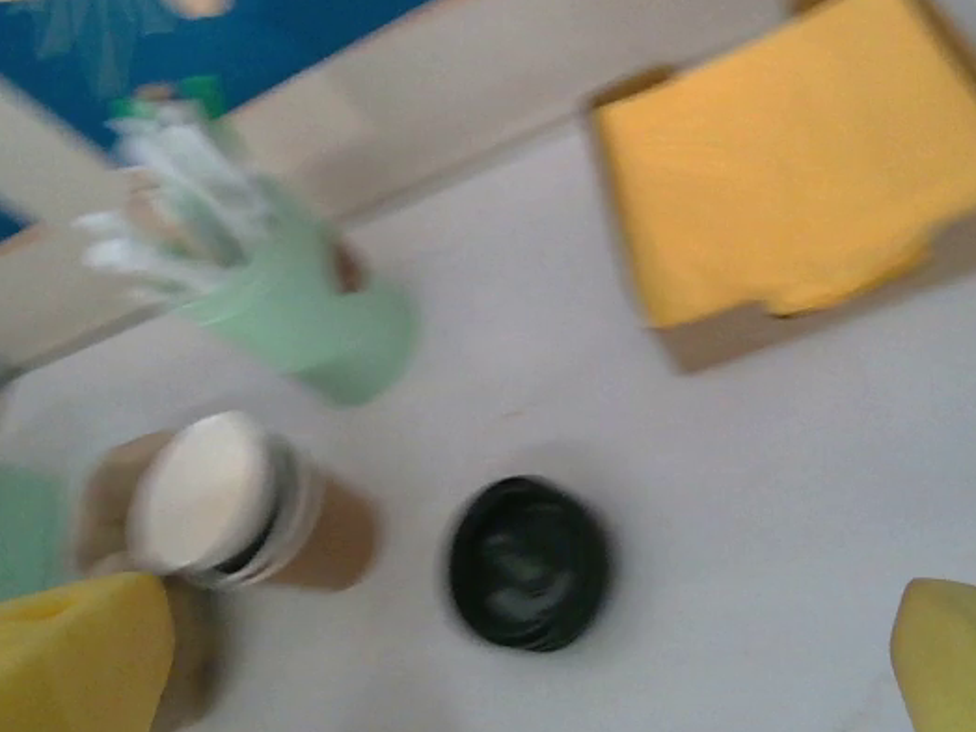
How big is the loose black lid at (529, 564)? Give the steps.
Physical size ≈ 8.7 cm
Edges: (490, 643), (566, 491)
Size in the image = sqrt((566 - 490)^2 + (643 - 491)^2) = 170 px
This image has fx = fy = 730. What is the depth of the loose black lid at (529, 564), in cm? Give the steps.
Distance = focal length * physical size / size in the image = 730 * 8.7 / 170 = 37.4 cm
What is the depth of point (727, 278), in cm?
41.1
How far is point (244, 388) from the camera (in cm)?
63.7
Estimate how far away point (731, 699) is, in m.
0.349
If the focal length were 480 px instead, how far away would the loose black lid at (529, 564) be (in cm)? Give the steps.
Distance = focal length * physical size / size in the image = 480 * 8.7 / 170 = 24.6 cm
